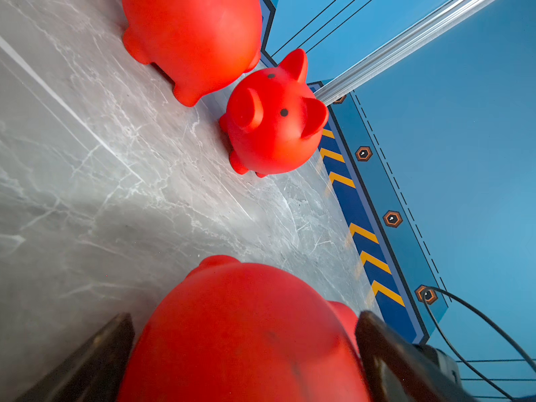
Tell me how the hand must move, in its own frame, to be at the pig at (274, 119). It's 2.6 centimeters to the right, 5.5 centimeters up and 14.9 centimeters forward.
